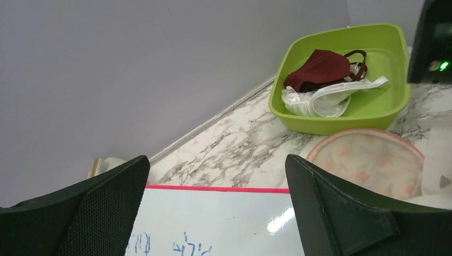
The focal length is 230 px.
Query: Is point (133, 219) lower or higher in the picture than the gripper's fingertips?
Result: lower
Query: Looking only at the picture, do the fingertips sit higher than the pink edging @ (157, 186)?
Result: yes
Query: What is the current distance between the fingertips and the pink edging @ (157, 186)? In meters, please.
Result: approx. 0.251m
